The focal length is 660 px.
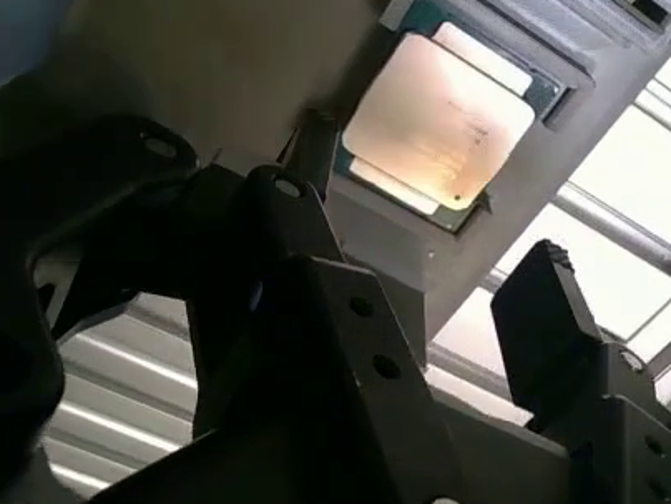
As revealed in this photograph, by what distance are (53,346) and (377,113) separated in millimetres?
120

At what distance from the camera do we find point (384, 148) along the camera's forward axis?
178mm

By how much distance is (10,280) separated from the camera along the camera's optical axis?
0.240 feet

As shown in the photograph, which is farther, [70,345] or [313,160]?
[70,345]

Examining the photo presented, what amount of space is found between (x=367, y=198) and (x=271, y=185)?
3.15 inches

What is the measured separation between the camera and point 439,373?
0.251m

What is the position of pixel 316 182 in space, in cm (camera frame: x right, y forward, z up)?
(-0.3, 12.3, 1.3)

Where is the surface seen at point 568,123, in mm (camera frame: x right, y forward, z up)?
(67, 182, 37)

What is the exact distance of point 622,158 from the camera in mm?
197

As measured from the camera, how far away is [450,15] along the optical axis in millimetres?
162

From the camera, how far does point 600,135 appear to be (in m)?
0.185

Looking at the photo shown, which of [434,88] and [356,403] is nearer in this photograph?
[356,403]

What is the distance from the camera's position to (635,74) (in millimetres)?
174

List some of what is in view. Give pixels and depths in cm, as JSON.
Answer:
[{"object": "cpu", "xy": [437, 117], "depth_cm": 17.1}]

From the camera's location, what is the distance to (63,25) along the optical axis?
0.594 ft

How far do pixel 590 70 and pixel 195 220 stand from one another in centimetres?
12.1

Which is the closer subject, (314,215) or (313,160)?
(314,215)

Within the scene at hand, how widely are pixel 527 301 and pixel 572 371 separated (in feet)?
0.079
